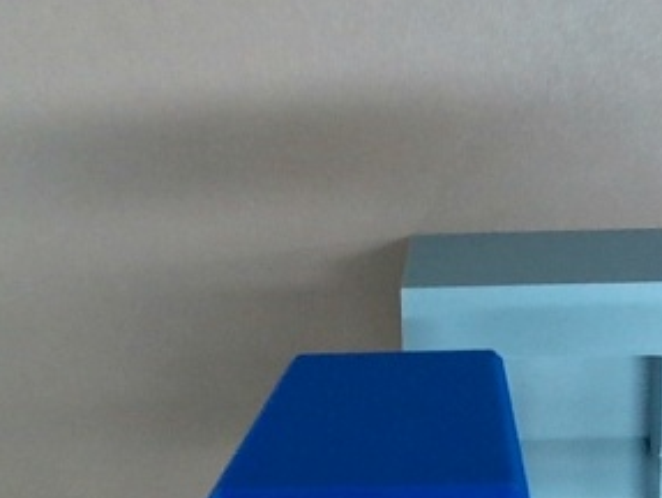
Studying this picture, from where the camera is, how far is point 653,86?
0.947ft

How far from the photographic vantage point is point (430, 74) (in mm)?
297

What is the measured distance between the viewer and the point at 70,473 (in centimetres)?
34.0

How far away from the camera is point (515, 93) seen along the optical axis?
0.295 metres

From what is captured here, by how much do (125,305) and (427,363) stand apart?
0.565ft

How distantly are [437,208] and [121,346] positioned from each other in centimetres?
12.3

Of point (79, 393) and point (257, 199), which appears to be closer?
point (257, 199)

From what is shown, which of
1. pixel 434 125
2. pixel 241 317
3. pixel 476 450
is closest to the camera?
pixel 476 450

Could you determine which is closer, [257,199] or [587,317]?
[587,317]

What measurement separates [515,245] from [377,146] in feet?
0.193

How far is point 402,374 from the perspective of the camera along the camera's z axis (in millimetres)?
173

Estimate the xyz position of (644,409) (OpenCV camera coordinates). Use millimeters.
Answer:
(88, 45, 241)

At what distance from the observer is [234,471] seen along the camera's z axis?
0.134 m

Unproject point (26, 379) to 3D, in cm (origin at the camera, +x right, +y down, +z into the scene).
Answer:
(-10.8, 4.7, 33.5)

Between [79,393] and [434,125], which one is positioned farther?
[79,393]

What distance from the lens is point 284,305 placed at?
318 mm

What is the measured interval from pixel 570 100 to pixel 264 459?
0.651 ft

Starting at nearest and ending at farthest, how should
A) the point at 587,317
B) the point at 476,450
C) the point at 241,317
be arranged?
the point at 476,450
the point at 587,317
the point at 241,317

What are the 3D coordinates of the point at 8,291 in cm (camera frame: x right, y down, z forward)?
(-11.2, 1.5, 32.9)

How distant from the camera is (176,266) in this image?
320mm

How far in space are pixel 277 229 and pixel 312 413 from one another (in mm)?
163

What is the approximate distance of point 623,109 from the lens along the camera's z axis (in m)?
0.291

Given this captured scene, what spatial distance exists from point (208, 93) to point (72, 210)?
0.063m
